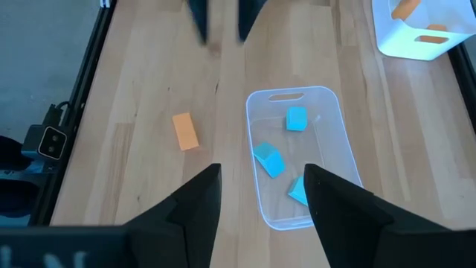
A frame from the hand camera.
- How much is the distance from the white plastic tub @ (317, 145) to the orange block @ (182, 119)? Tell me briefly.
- About 9.5 inches apart.
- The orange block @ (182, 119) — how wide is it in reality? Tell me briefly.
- Around 1.2 inches across.
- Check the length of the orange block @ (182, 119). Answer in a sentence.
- I'd put the orange block @ (182, 119) at 2.4 inches.
